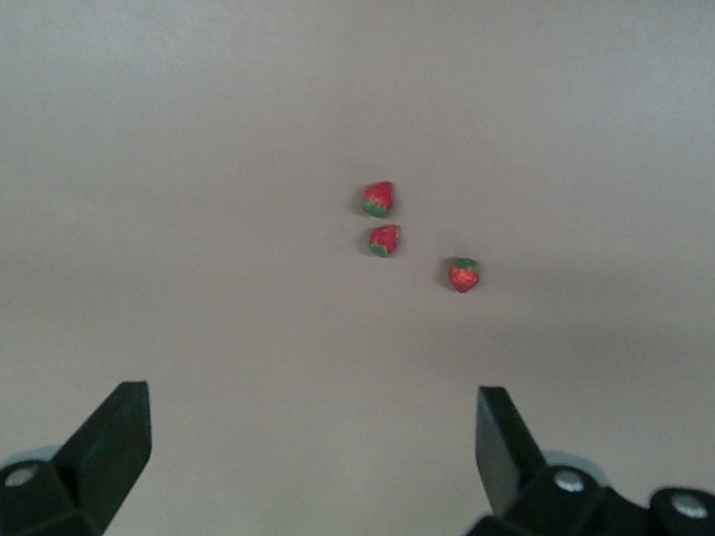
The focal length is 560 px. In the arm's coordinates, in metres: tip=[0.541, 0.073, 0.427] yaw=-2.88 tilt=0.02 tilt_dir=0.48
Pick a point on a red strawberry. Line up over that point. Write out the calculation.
Red strawberry: at (463, 270)
Going straight down, the gripper lands at: (347, 202)
Offset right in the picture ≈ 0.119 m
Offset up in the picture ≈ -0.070 m
Picture right, in the arm's axes = (cos(yaw), sin(yaw)) = (cos(-2.88), sin(-2.88)) = (-0.966, -0.259)
Picture up, in the arm's axes = (-sin(yaw), cos(yaw)) = (0.259, -0.966)
Move = offset right × picture right + offset up × picture up = 0.119 × (-0.966, -0.259) + (-0.070) × (0.259, -0.966) = (-0.133, 0.037) m
Target = tip + move = (0.541, 0.073) + (-0.133, 0.037) = (0.408, 0.110) m
Distance to move = √((-0.133)² + 0.037²) = 0.138 m
Lined up before moving (within 0.02 m)? 0.138 ≥ 0.02, so no
